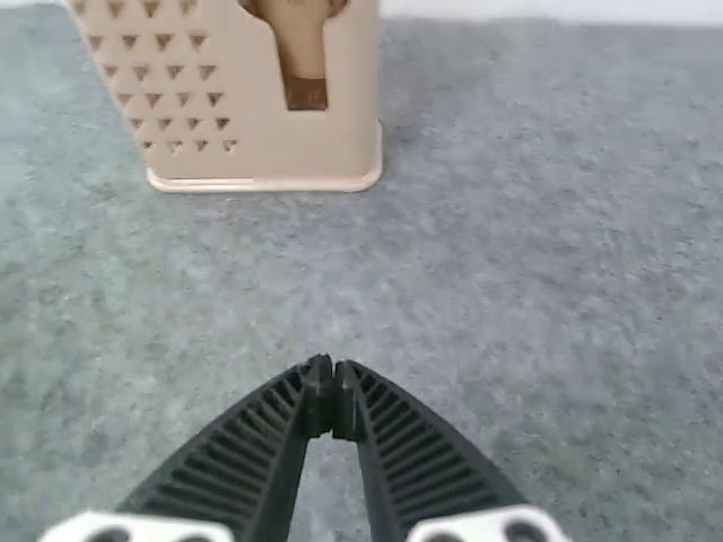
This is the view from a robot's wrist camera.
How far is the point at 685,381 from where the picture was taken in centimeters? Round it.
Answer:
23
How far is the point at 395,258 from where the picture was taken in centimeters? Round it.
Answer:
27
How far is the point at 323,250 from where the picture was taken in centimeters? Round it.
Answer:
28
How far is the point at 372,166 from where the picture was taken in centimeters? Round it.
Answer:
30
